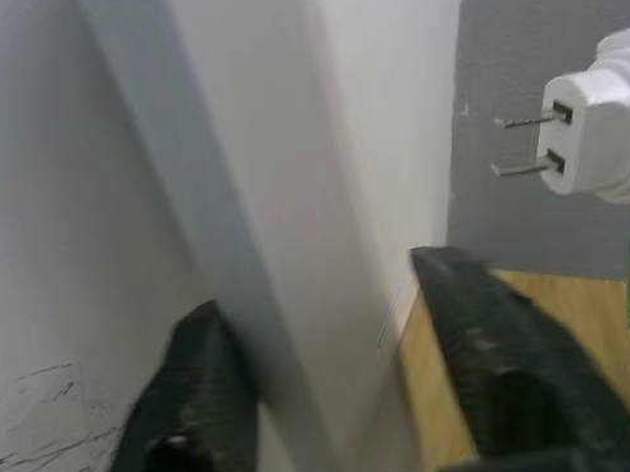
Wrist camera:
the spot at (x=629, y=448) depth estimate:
6.3 centimeters.
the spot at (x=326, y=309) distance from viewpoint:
8.0 centimeters.
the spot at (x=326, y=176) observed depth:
7.7 centimeters.
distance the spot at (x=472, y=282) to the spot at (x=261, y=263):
3.4 centimeters.
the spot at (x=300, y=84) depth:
7.2 centimeters.
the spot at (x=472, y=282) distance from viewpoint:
8.2 centimeters.
